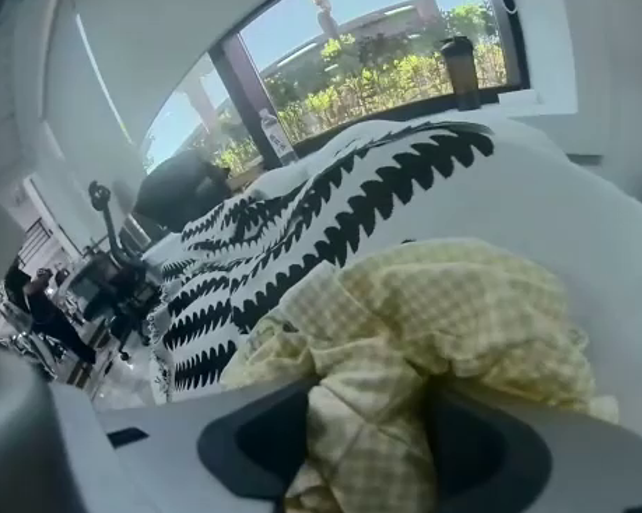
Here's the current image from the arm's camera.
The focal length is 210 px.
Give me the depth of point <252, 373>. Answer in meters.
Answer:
0.110 m.
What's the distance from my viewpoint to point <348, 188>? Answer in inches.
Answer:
7.0 in.
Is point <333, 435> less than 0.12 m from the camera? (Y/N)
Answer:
Y.
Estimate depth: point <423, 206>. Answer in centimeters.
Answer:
12.5 cm.
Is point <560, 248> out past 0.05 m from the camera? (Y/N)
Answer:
Y.
